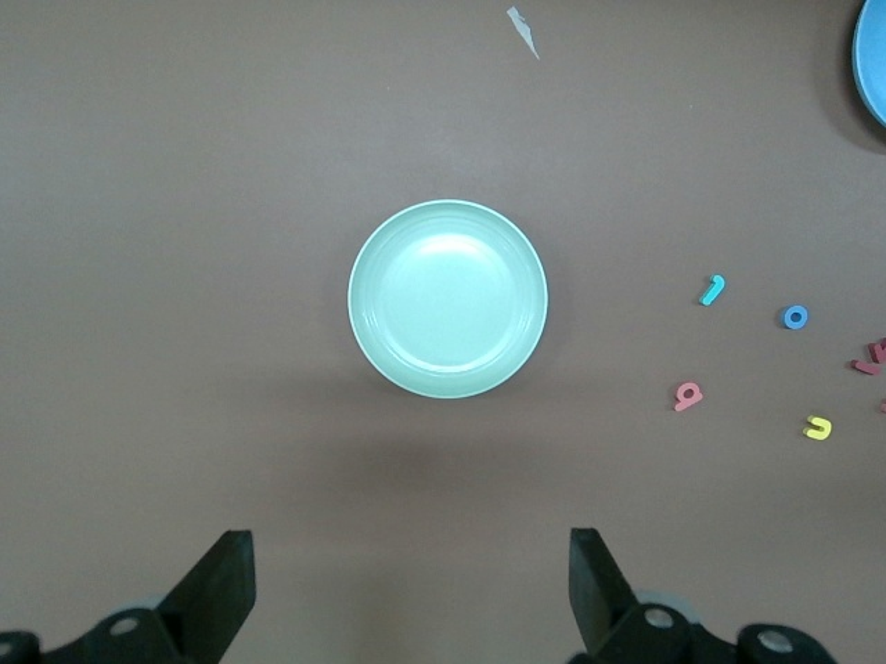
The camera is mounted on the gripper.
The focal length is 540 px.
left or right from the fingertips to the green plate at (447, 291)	right
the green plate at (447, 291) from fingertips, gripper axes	1.0 cm to the right / 7.6 cm up / 39.4 cm forward
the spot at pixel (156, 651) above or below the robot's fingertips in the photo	below
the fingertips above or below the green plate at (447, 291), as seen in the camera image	below
